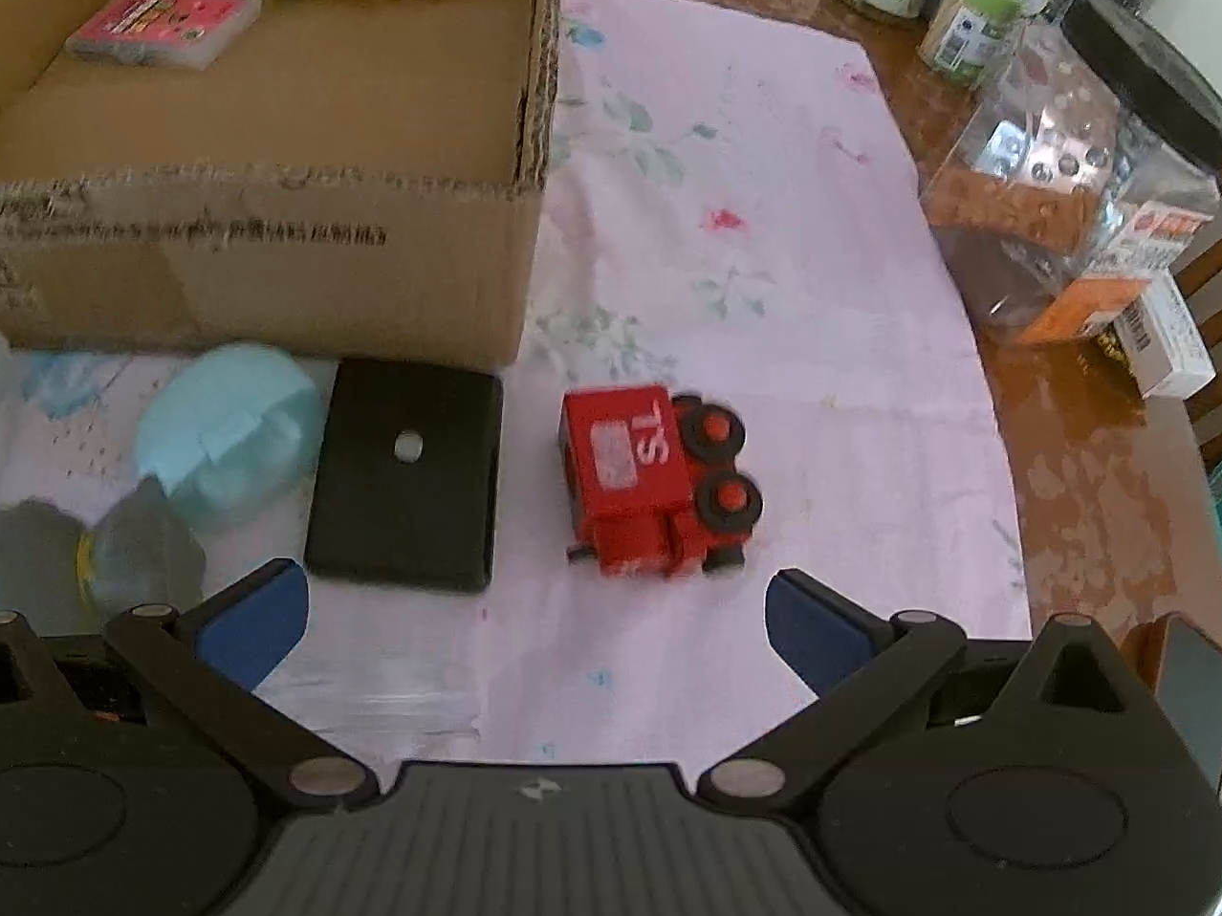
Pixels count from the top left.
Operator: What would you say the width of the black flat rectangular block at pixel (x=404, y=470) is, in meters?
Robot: Approximately 0.050 meters.
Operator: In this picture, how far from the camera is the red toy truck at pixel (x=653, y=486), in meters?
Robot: Looks like 0.181 meters.
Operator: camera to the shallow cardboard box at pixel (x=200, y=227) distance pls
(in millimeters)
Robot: Maybe 157 millimeters.
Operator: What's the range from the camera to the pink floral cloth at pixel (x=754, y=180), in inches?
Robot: The depth is 11.2 inches.
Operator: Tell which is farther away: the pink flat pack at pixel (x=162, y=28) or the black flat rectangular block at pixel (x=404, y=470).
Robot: That's the pink flat pack.
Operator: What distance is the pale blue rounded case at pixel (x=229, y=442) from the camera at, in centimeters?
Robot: Its depth is about 17.7 centimeters.
